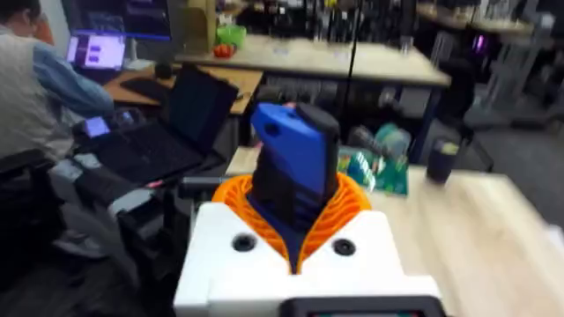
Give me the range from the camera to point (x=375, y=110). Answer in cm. Roughly 233.4 centimetres from the viewpoint.
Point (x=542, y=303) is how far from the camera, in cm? It's roughly 55.2 centimetres from the lens.
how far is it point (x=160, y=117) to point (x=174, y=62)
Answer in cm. The distance is about 113.7 centimetres.
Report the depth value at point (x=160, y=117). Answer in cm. It's about 104.4 centimetres away.
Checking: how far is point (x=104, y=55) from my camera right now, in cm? About 170.7 centimetres from the camera.
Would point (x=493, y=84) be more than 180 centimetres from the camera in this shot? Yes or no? yes
